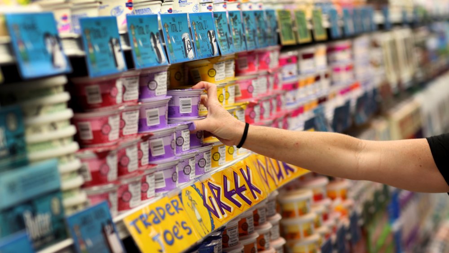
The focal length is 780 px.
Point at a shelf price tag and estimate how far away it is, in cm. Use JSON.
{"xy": [37, 45], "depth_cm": 134.2}
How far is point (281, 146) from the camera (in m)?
1.807
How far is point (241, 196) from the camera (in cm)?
185.6
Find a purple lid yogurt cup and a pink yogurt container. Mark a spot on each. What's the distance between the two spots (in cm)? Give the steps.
Purple lid yogurt cup: at (153, 115), depth ≈ 165.7 cm
Pink yogurt container: at (98, 92), depth ≈ 152.2 cm
Offset in the image plane ≈ 10.3 cm
Depth offset = 165.7 - 152.2 = 13.5 cm
Distance = sqrt(offset in the image plane^2 + depth offset^2) = sqrt(10.3^2 + 13.5^2) = 17.0 cm
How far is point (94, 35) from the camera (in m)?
1.448
